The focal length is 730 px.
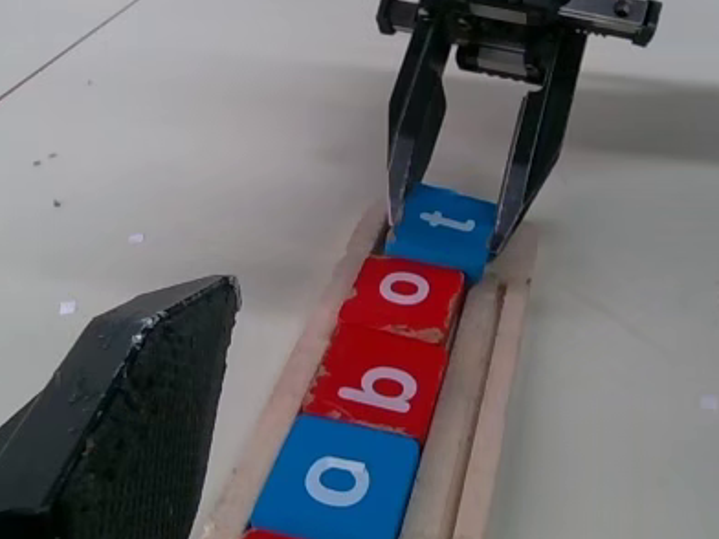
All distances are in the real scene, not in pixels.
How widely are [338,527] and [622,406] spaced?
0.280 ft

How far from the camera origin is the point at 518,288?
0.723 feet

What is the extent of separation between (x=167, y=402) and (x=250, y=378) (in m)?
0.121

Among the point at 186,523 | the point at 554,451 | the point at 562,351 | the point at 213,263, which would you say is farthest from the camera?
the point at 213,263

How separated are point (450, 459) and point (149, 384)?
11.3 centimetres

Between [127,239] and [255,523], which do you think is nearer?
[255,523]

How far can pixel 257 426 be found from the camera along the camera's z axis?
183 mm

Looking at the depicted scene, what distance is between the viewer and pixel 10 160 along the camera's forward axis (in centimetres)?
28.0

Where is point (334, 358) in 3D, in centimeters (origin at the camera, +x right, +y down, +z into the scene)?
(-0.6, 2.4, 19.2)

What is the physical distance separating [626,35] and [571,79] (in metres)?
0.022

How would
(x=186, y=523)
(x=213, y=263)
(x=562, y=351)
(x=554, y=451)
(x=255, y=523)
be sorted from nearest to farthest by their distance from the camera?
(x=186, y=523) < (x=255, y=523) < (x=554, y=451) < (x=562, y=351) < (x=213, y=263)

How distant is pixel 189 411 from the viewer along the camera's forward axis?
0.085 metres

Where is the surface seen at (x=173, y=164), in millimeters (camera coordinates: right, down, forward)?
(-69, -40, 276)

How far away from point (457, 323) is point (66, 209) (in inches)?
5.64

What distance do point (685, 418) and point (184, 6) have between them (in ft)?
1.083

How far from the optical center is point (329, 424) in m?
0.176

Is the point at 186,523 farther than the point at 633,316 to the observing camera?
No

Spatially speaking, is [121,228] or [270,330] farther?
[121,228]

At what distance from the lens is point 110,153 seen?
0.930 feet

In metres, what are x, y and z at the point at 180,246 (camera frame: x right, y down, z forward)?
(-0.058, -0.007, 0.240)

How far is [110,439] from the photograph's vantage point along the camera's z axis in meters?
0.067

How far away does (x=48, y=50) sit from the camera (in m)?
0.350

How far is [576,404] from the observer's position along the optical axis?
191 mm
